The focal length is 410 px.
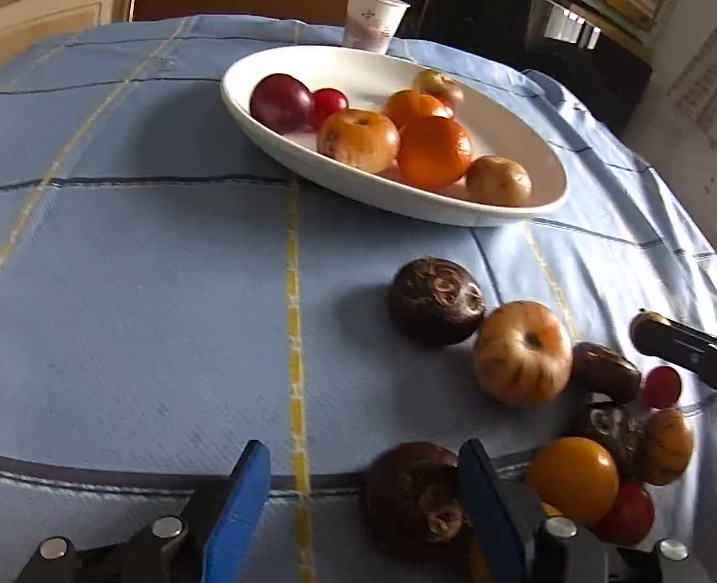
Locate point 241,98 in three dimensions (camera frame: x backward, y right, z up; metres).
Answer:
(-0.231, -0.073, 0.125)

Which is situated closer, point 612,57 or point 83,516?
point 83,516

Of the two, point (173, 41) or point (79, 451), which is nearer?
point (79, 451)

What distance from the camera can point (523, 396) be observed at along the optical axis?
14.7cm

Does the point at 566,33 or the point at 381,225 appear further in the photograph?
the point at 566,33

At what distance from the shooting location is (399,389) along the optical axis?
0.158 metres

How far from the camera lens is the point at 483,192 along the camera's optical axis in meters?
0.226

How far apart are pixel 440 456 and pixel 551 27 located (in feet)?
4.849

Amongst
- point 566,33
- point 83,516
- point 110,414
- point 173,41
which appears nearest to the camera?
point 83,516

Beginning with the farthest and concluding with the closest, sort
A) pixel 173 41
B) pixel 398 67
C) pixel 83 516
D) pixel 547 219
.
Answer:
pixel 173 41 > pixel 398 67 > pixel 547 219 > pixel 83 516

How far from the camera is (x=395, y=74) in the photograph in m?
0.354

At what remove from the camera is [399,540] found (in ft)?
0.342

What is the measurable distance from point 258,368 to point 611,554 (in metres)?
0.131

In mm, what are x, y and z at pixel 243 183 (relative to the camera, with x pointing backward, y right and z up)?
(-218, -65, 62)

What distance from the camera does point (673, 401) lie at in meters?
0.178

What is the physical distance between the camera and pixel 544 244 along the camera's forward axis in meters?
0.259

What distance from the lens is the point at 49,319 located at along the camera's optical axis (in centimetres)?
13.7

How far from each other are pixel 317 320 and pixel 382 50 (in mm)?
416

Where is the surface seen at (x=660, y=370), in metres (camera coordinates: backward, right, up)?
(-0.185, 0.176, -0.039)

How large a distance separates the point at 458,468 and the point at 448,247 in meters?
0.138

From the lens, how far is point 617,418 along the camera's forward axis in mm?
150

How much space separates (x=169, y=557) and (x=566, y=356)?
15.9cm

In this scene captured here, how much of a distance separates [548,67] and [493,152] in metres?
1.213
